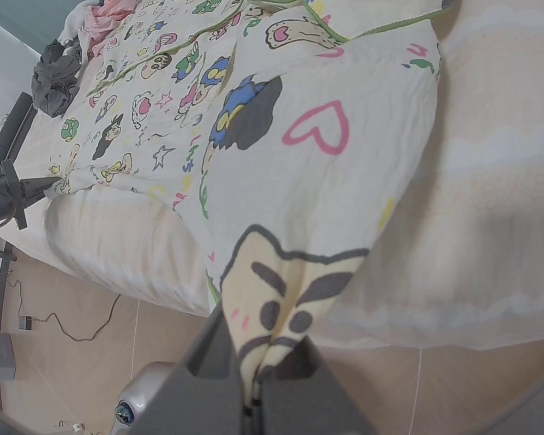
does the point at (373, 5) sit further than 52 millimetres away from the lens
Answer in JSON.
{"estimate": true}

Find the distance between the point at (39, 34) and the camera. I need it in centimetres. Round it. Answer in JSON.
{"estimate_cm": 112}

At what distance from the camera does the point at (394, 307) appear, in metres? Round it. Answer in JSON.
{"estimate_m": 0.11}

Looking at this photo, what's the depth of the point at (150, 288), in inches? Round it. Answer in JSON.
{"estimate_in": 7}

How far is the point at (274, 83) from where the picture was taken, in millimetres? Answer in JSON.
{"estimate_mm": 106}

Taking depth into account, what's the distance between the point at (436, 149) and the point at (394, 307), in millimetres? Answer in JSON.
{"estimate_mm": 79}

